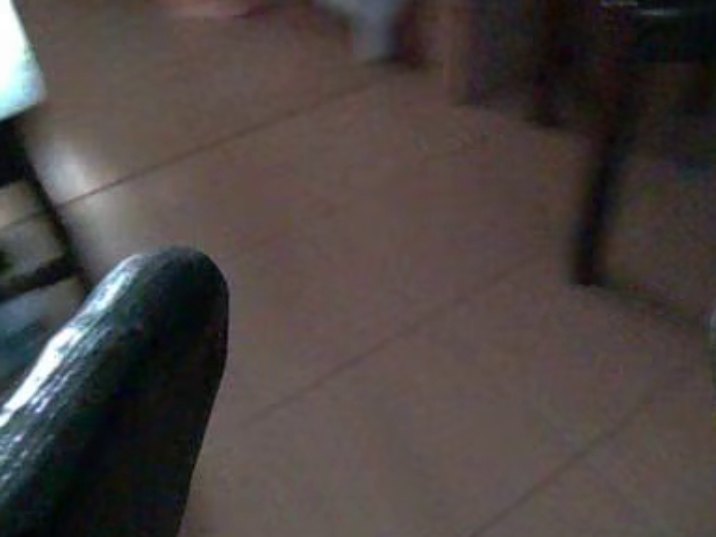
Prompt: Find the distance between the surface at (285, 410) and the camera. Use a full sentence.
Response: The camera sees the surface at (285, 410) at a depth of 36.6 inches.

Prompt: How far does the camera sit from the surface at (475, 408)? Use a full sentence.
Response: The depth of the surface at (475, 408) is 35.9 inches.

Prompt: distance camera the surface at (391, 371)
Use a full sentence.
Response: From where the picture was taken, the surface at (391, 371) is about 37.6 inches away.

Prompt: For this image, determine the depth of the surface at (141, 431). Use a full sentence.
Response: The surface at (141, 431) is at a depth of 2.9 inches.

